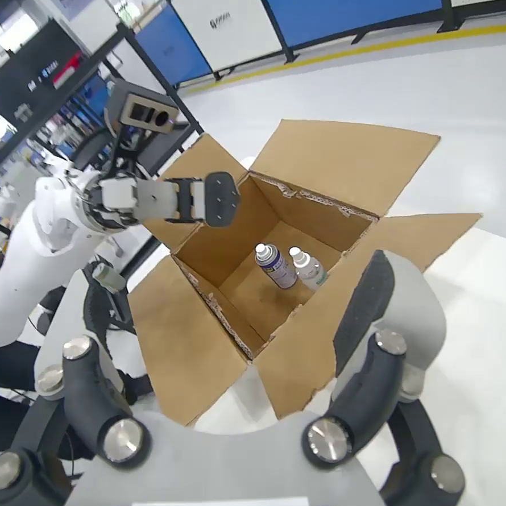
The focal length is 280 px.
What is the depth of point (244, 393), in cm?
45.9
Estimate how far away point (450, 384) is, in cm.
32.0
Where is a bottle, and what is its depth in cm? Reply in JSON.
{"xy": [268, 256], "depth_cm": 47.2}
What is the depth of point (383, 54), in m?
1.930
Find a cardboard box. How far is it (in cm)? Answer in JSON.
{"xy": [322, 185], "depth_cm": 40.2}
